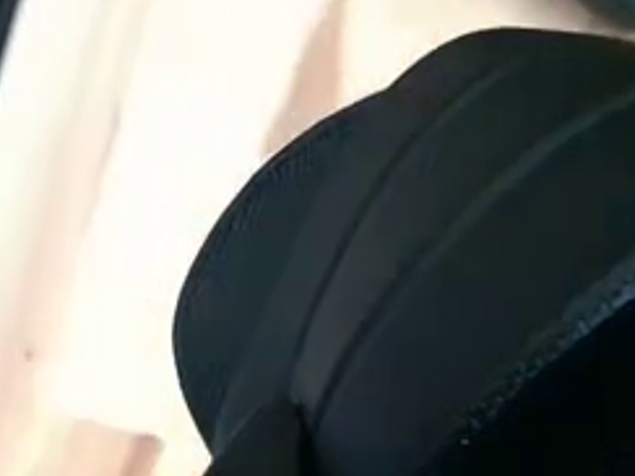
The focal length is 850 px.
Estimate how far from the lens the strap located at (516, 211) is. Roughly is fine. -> 9 centimetres.
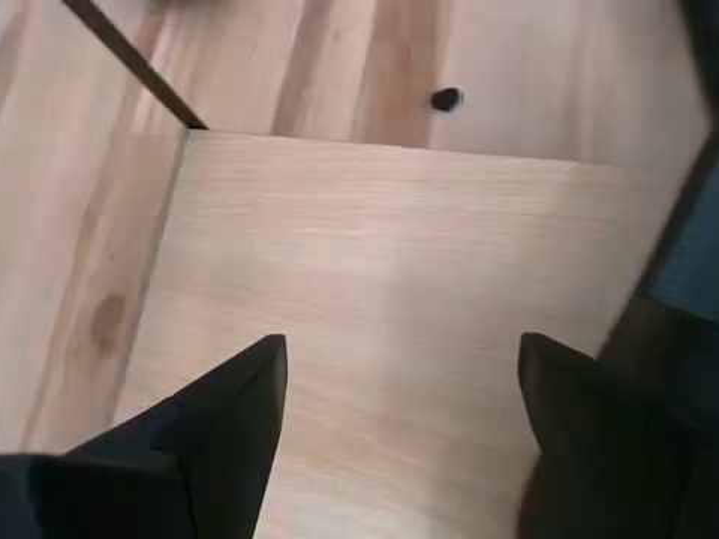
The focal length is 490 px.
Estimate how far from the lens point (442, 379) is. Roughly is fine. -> 18 centimetres.
